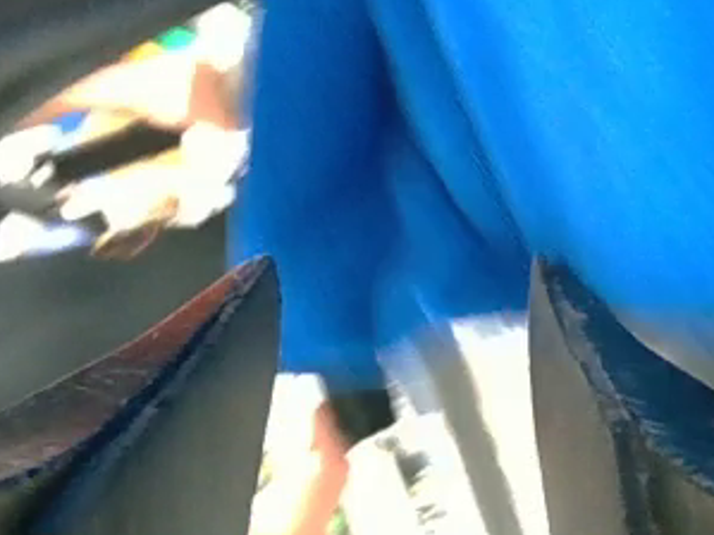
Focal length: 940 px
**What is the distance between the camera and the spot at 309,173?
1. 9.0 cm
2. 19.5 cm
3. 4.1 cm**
2

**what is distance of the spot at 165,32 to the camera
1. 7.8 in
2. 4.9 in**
1

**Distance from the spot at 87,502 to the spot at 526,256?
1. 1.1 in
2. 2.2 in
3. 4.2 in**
3

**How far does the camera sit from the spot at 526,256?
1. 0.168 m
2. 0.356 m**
1

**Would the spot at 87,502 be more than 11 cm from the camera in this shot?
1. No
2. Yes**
1

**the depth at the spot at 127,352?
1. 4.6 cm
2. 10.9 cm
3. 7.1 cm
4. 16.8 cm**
2

